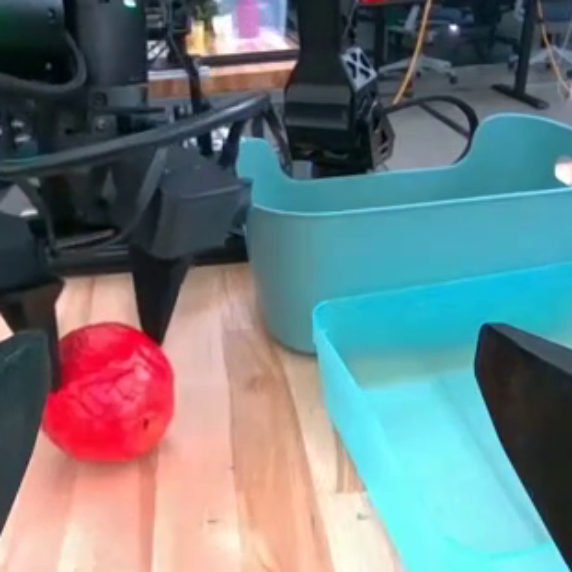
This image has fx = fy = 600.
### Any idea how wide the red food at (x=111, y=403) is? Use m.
0.063

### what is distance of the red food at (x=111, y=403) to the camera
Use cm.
32.1

